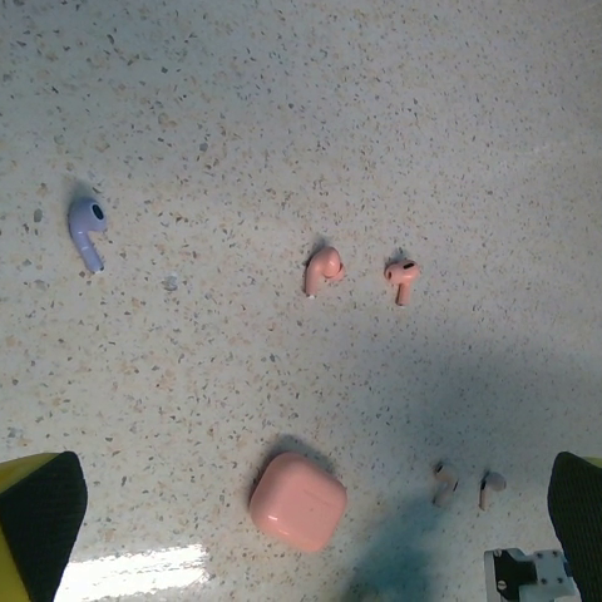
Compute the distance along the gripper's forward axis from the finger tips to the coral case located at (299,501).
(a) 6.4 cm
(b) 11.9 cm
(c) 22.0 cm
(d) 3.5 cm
b

